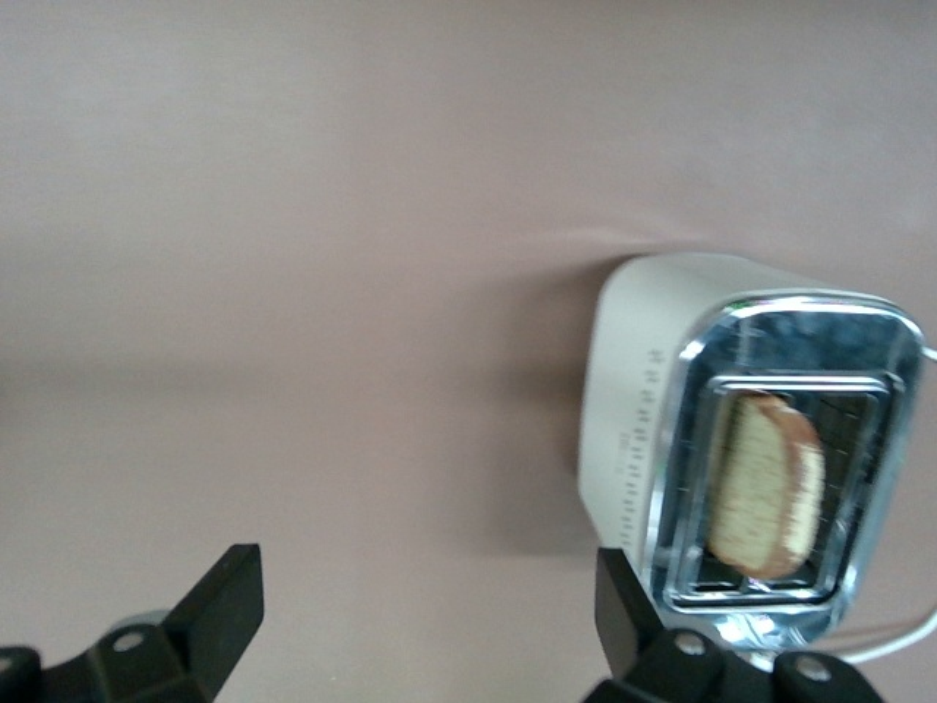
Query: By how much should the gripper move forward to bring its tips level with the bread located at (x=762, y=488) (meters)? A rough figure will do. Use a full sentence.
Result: The bread located at (x=762, y=488) lies ahead of the gripper tips, along the gripper axis, by 0.15 meters.
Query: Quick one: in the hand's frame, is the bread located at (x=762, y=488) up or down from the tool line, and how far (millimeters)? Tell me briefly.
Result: Move 34 millimeters down.
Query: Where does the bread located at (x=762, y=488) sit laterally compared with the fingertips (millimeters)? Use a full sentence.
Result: With respect to the gripper tips, the lateral displacement of the bread located at (x=762, y=488) is 177 millimeters to the right.
